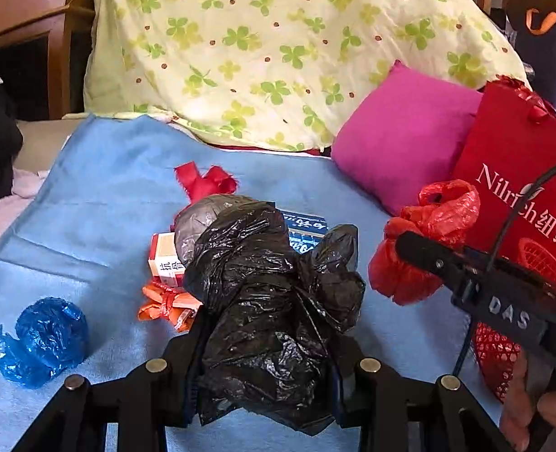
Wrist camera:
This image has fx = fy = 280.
Q: How far apart are the surface at [496, 193] and the surface at [90, 61] in real space, point to point? No need to be exact.
A: 120 cm
Q: Which of the surface at [437, 175] and the surface at [404, 370] is at the front, depth-wise?
A: The surface at [404, 370]
Q: Depth comparison between the surface at [326, 22] and the surface at [66, 208]: which is farther?
A: The surface at [326, 22]
Q: I want to know how far the surface at [90, 61] is from the camera. No need to be exact.
A: 70 cm
Q: Estimate the distance between the camera and the surface at [438, 170]. No need to be exact.
A: 46 cm
Q: How far away does the surface at [496, 193] sit from the point where this was shot? No need to be exact.
A: 35 cm
